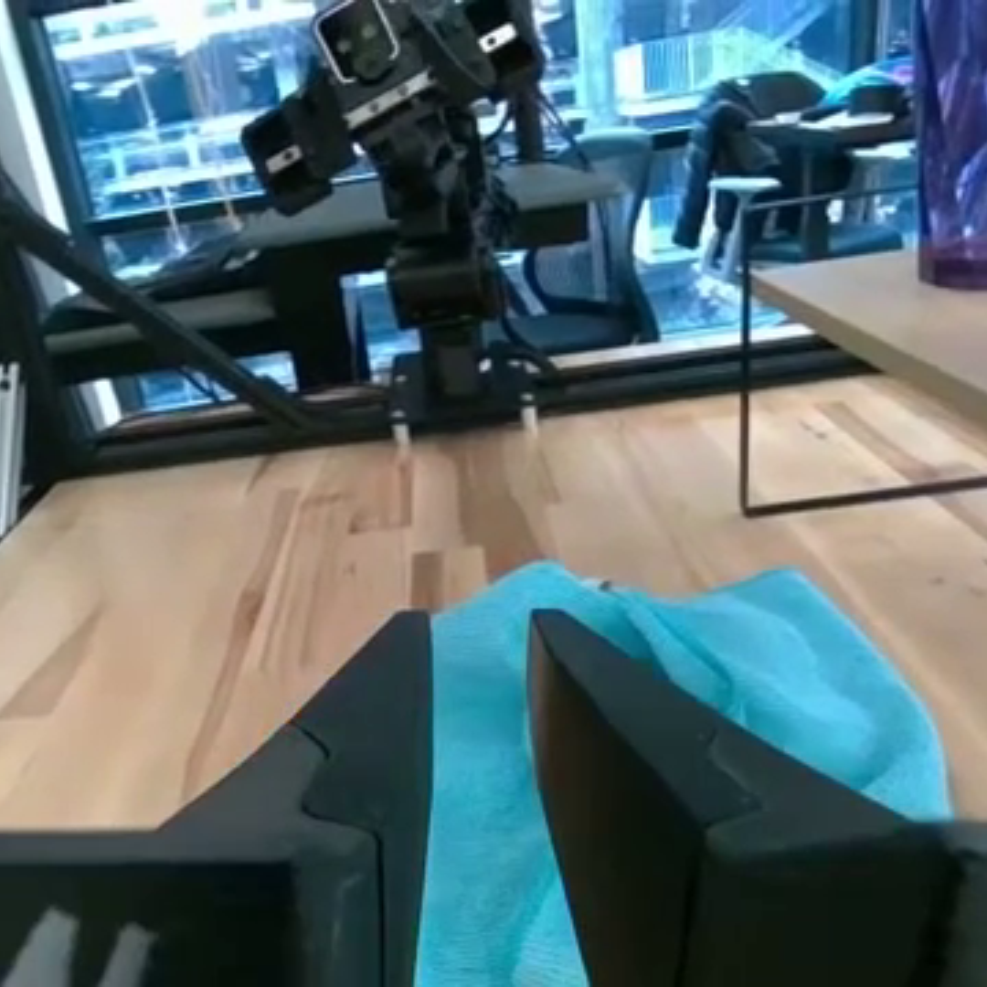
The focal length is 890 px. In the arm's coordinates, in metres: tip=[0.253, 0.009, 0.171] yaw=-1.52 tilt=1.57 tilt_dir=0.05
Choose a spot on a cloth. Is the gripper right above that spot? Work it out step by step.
Cloth: at (478, 659)
Going straight down, the gripper lands: below the image
Error right in the image ≈ 0.000 m
Error up in the image ≈ 0.215 m
Image right, in the arm's axes = (cos(yaw), sin(yaw)) = (cos(-1.52), sin(-1.52)) = (0.051, -0.999)
Image up, in the arm's axes = (-sin(yaw), cos(yaw)) = (0.999, 0.051)
Move = error right · image right + error up · image up = 0.000 · (0.051, -0.999) + 0.215 · (0.999, 0.051) = (0.215, 0.011) m
Goal = tip + move = (0.253, 0.009) + (0.215, 0.011) = (0.468, 0.020) m
Length of the move = √(0.215² + 0.011²) = 0.215 m
Lined up (within 0.02 m)? 0.215 ≥ 0.02, so no
